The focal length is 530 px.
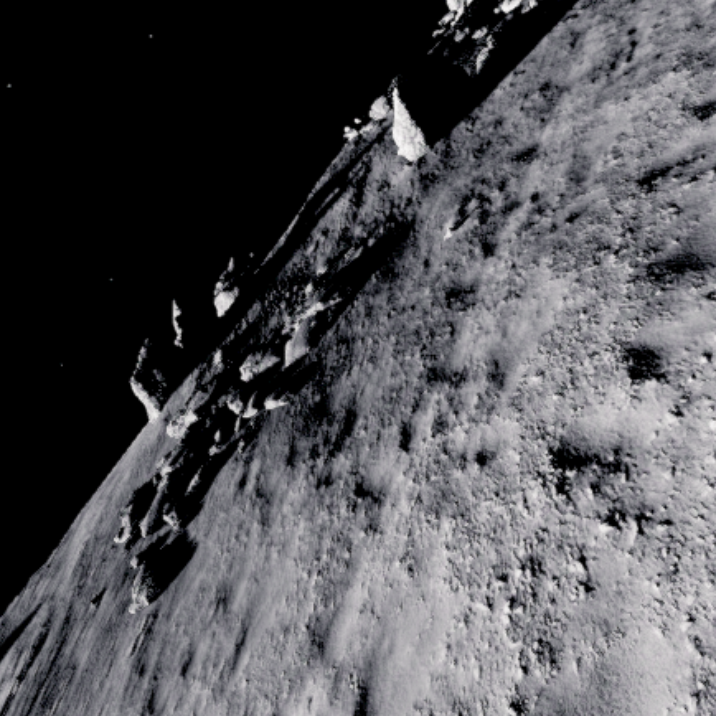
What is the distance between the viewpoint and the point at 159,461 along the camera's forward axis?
1903cm

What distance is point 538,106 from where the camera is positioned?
1279 centimetres

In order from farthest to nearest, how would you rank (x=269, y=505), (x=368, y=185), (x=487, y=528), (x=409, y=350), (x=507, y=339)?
(x=368, y=185) > (x=269, y=505) > (x=409, y=350) > (x=507, y=339) > (x=487, y=528)

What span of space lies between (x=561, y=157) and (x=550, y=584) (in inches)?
327

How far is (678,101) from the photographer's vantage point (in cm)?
711

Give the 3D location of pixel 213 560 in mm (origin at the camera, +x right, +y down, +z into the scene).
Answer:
(-2999, 4317, 11312)

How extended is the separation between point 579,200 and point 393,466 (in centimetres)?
488

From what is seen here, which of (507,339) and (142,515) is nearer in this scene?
(507,339)

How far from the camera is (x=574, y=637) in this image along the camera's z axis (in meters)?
3.27

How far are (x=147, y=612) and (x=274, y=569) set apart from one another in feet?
18.4

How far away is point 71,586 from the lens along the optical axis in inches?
753

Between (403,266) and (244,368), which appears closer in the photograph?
(403,266)

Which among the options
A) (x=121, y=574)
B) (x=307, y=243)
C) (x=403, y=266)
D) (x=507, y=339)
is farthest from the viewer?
(x=307, y=243)

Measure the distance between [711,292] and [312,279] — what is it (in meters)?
15.2

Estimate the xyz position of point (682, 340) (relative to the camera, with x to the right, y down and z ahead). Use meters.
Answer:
(2.68, -0.14, 4.09)

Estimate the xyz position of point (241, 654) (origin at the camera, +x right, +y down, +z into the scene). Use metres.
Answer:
(-1.73, 4.50, 7.91)

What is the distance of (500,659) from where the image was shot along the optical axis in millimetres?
3707

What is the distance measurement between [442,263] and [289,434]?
513 cm

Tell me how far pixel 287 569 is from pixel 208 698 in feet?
7.09

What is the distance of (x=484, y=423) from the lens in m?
6.12

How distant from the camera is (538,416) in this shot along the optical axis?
17.1 feet

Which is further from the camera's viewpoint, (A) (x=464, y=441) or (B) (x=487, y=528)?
(A) (x=464, y=441)

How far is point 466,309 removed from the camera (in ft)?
29.7
